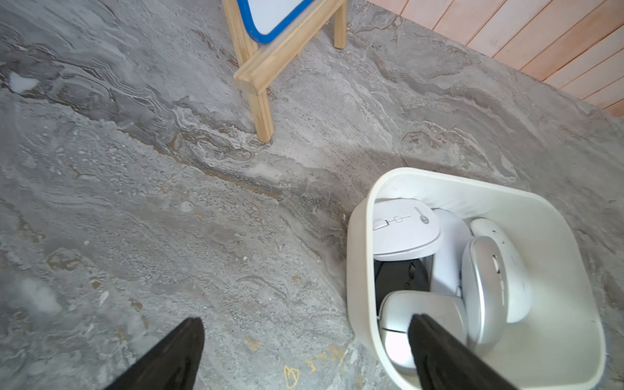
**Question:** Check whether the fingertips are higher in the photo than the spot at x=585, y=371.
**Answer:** yes

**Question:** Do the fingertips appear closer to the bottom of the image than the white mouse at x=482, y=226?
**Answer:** yes

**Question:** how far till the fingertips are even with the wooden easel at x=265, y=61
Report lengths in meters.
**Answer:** 0.125 m

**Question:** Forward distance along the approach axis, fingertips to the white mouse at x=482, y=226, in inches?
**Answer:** 6.0 in

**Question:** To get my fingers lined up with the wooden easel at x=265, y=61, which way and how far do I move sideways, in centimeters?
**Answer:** left: 3.0 cm

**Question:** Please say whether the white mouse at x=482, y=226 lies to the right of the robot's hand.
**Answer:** yes

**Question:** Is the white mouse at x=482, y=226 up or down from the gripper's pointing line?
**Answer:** down

